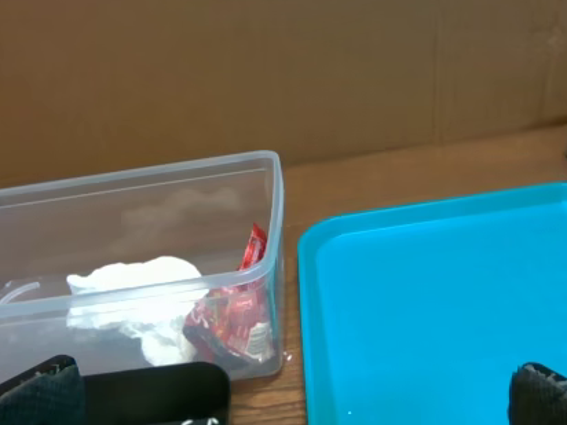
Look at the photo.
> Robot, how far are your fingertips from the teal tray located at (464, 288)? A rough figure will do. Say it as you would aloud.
Twenty-nine centimetres
